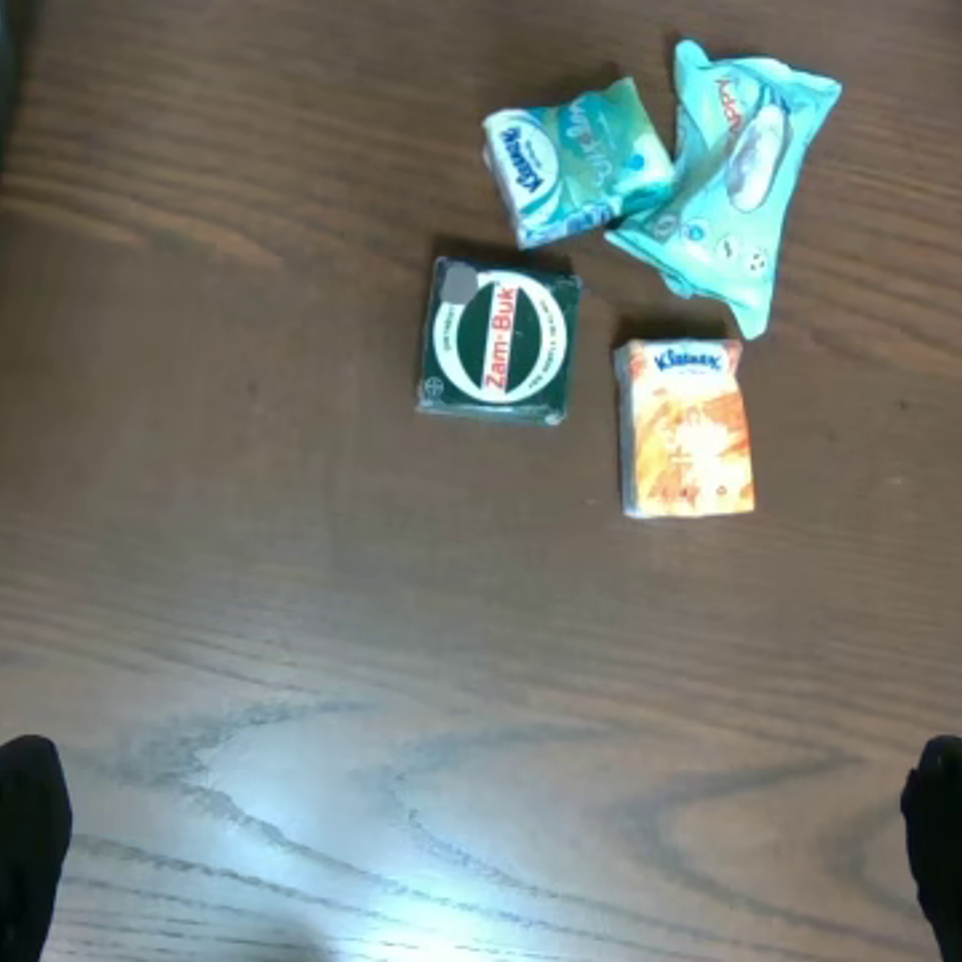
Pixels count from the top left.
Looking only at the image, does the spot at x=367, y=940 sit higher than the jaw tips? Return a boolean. false
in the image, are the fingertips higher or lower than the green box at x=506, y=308 lower
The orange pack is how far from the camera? 14.0 inches
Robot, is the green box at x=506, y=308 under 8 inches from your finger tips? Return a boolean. false
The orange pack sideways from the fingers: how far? right: 3.3 inches
